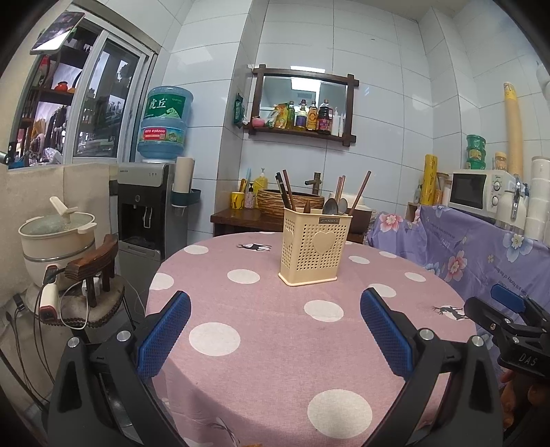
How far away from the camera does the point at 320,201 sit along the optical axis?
1105 mm

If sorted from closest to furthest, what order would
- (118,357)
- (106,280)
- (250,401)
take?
(118,357) < (250,401) < (106,280)

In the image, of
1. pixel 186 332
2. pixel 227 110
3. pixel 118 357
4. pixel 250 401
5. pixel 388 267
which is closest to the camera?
pixel 118 357

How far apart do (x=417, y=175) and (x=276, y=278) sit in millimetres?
1487

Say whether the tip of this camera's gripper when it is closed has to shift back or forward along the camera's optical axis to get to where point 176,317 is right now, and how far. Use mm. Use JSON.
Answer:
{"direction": "back", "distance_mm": 41}

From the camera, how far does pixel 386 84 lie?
3.851 feet

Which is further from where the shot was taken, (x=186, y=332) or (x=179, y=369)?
(x=186, y=332)

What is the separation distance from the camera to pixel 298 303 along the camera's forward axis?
369 mm

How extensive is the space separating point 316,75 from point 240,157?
836 mm

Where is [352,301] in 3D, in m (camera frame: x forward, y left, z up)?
(0.384, -0.152, -0.141)

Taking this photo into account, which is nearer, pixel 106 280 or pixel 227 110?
pixel 106 280

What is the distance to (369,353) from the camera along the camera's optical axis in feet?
0.789

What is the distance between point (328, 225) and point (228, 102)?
3.223 feet

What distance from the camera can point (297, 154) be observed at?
4.569ft

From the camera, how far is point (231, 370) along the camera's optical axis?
203 millimetres

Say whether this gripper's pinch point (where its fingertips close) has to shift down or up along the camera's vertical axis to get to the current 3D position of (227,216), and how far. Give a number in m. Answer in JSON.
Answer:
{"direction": "up", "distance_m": 0.106}

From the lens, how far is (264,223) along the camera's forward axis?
3.415 feet

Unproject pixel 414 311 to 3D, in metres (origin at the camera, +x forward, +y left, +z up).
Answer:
(0.342, -0.284, -0.167)

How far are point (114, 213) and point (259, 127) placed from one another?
1043mm

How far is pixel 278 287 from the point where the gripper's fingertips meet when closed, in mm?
298

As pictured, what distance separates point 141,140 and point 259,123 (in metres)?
0.773

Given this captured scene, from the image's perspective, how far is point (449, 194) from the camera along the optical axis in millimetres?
974

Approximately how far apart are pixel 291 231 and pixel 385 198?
127.4 cm

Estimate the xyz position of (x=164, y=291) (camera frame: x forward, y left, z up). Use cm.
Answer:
(33.8, 20.3, -11.1)

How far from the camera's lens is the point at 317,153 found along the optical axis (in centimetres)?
137.7

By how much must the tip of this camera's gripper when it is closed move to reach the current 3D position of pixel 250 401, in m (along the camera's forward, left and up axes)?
(0.032, 0.026, -0.141)

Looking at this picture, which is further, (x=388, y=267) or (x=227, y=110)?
(x=227, y=110)
